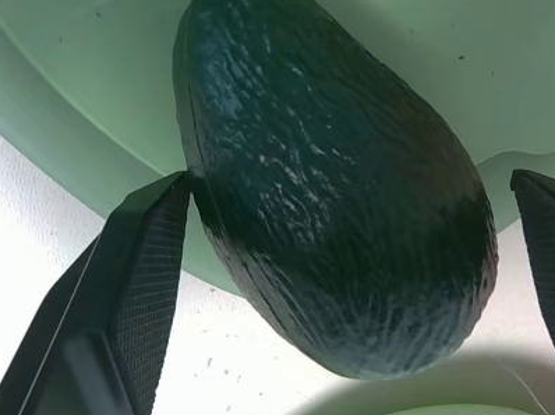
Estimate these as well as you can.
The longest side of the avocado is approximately 8.6 cm.
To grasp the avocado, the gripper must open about 5.3 cm.
